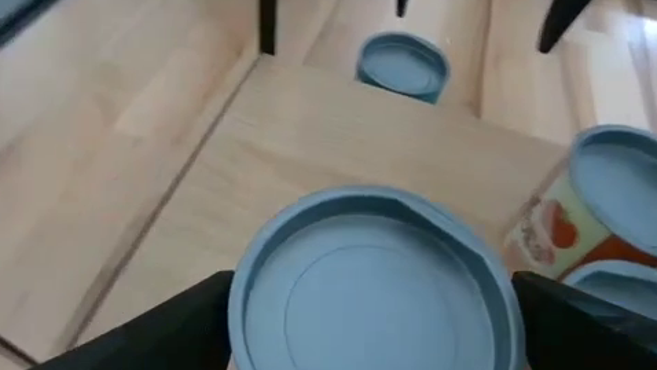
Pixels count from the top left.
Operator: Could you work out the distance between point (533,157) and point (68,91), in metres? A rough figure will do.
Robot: Approximately 0.29 metres.
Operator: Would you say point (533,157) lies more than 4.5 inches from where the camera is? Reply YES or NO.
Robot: YES
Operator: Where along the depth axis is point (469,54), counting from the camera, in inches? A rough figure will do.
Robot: I'd say 15 inches.
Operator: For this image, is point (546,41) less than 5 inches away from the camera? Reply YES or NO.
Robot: NO
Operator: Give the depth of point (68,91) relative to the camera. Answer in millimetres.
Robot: Depth: 290 millimetres.
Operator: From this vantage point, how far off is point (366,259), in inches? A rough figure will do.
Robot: The camera is 4 inches from point (366,259).
